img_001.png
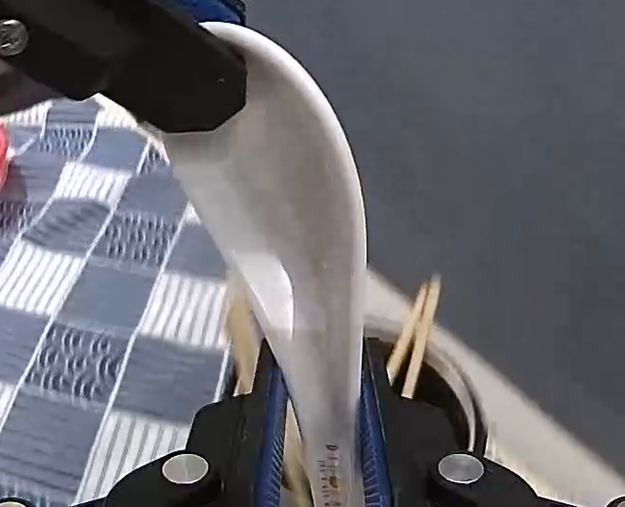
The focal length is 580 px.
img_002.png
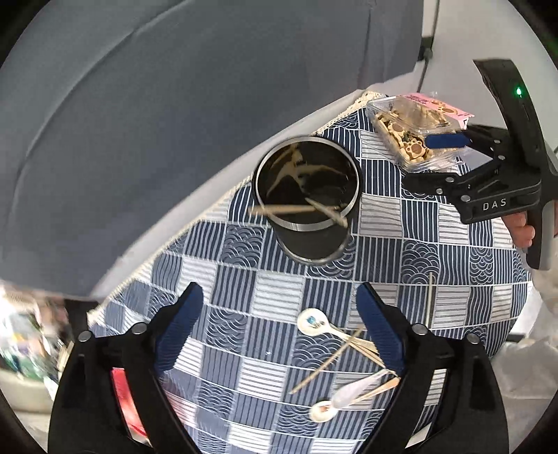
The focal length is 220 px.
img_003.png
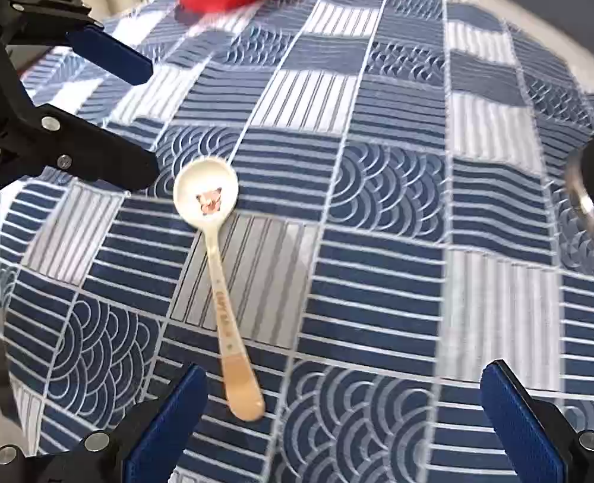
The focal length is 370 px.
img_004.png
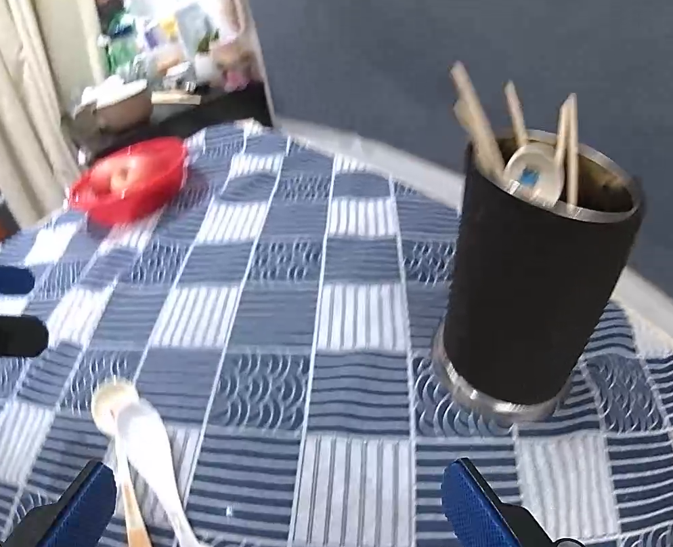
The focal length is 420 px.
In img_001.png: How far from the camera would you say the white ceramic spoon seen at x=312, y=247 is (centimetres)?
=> 10.4 cm
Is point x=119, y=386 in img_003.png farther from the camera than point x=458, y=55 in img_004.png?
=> no
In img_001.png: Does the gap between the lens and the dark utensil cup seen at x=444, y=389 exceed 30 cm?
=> no
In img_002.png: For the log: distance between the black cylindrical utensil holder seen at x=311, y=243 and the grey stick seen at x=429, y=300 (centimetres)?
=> 23.8 cm
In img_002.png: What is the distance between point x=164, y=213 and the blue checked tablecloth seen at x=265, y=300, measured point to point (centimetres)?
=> 26.5 cm
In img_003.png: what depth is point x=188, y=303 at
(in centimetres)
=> 19.8 cm
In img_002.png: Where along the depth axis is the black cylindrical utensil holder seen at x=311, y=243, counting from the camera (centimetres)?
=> 22.4 cm
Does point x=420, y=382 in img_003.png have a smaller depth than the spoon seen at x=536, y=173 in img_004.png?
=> yes
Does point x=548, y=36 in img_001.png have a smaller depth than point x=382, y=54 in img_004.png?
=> yes
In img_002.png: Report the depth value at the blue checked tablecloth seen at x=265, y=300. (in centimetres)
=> 32.4 cm
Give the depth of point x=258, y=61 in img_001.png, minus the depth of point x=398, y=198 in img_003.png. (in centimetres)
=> -12.7 cm
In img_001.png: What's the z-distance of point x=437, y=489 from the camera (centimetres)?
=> 7.5 cm
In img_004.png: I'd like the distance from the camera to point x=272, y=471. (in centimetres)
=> 24.3 cm
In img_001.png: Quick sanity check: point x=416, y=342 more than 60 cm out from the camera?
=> no
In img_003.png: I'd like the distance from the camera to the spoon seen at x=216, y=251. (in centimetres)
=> 20.6 cm
